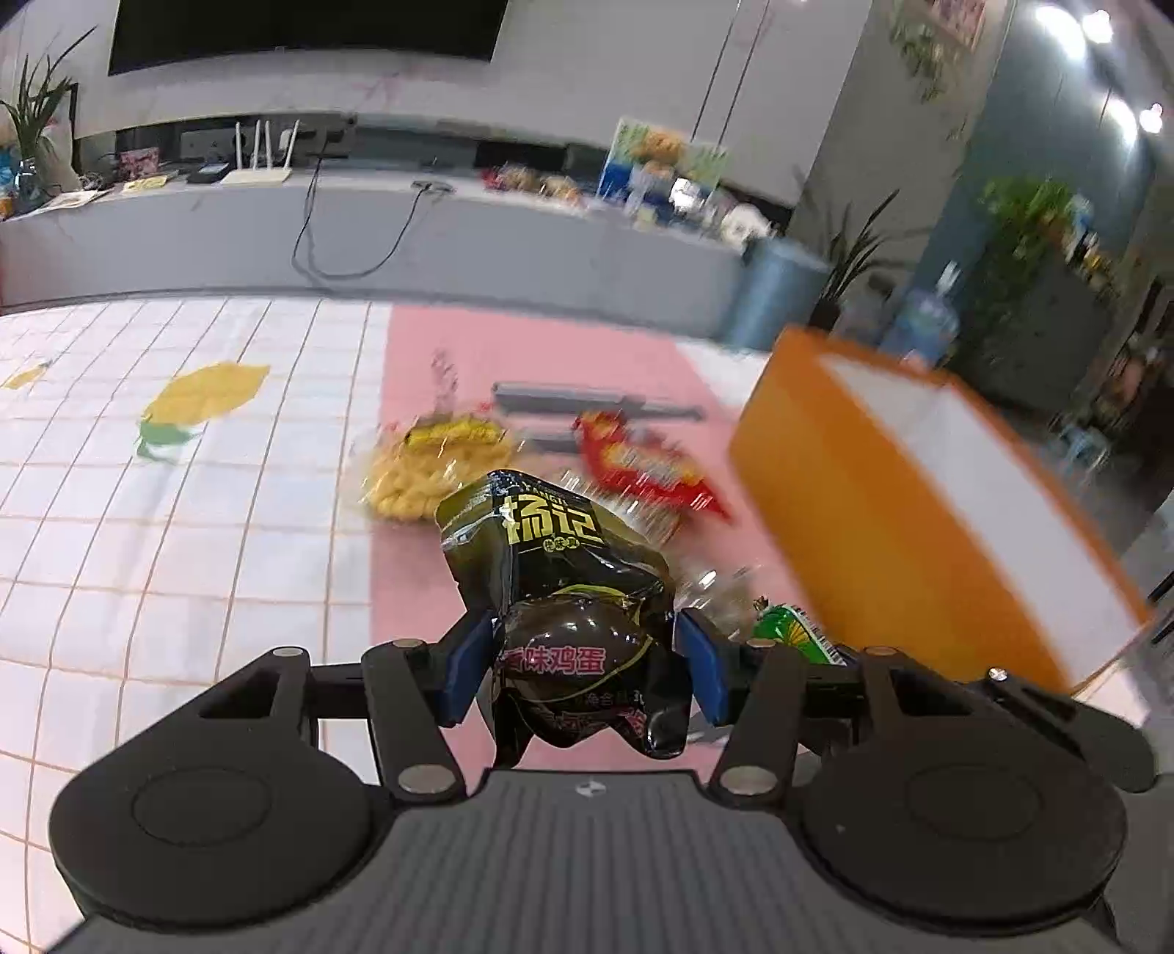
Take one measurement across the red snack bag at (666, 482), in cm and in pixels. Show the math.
True size ≈ 10.6 cm
Edge pixels: (576, 430), (729, 519)
Size in pixels = √((729 − 576)² + (519 − 430)²) = 177 px
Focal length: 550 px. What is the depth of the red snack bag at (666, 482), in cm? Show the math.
Distance from the camera = focal length × true size ÷ size in pixels = 550 × 10.6 ÷ 177 = 32.9 cm
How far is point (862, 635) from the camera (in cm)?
28.0
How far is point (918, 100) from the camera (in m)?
1.408
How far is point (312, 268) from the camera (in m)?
1.253
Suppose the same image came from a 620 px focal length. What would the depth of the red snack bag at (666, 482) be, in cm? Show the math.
Distance from the camera = focal length × true size ÷ size in pixels = 620 × 10.6 ÷ 177 = 37.1 cm
